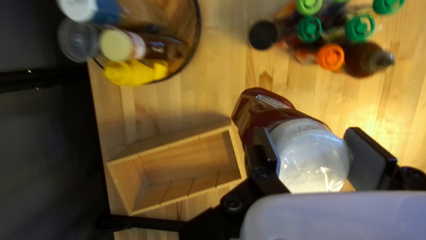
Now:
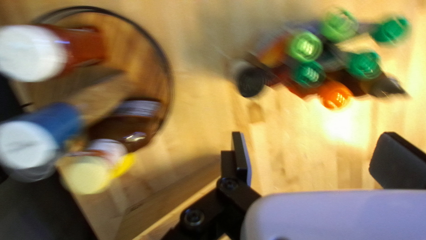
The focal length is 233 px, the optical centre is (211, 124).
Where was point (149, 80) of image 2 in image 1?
[182, 25]
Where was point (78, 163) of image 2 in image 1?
[109, 31]
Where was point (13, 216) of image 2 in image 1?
[44, 121]
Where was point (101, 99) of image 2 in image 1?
[140, 10]
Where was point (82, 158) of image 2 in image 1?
[113, 30]
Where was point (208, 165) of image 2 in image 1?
[211, 123]
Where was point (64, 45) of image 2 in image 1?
out of view
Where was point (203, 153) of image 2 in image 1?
[210, 108]
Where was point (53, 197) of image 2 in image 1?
[78, 124]
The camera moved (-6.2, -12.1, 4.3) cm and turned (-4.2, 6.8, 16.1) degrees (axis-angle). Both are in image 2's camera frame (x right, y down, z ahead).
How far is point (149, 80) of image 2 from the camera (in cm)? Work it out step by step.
Same point in image 1: (182, 25)
Lens distortion: small
Without the rotation = (182, 25) rotated by (4.2, -6.8, -16.1) degrees = (121, 18)
Parallax in y = 18 - 80 = -62 px
Pixels from centre = 18 - 124 = -106 px
Depth = (focal length * move down - pixels from centre * move ahead) / parallax = (233 * (-12.1) - (-106) * 4.3) / (-62) = (-2819.3 - (-455.8)) / (-62) = -2363.5 / (-62) = 38.1 cm
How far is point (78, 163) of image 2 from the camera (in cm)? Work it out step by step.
Same point in image 1: (109, 31)
Lens distortion: small
Without the rotation = (109, 31) rotated by (4.2, -6.8, -16.1) degrees = (43, 43)
Parallax in y = 43 - 163 = -120 px
Pixels from centre = 43 - 124 = -81 px
Depth = (focal length * move down - pixels from centre * move ahead) / parallax = (233 * (-12.1) - (-81) * 4.3) / (-120) = (-2819.3 - (-348.3)) / (-120) = -2471 / (-120) = 20.6 cm
